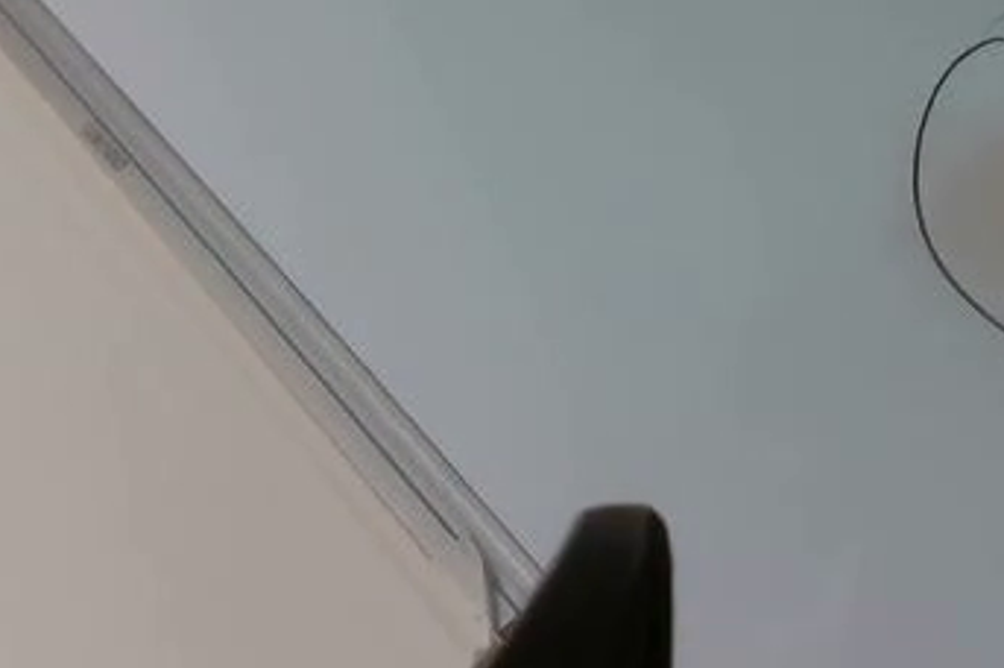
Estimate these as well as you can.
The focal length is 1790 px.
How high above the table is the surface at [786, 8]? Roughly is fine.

0.00 meters.

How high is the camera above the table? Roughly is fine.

0.39 meters.

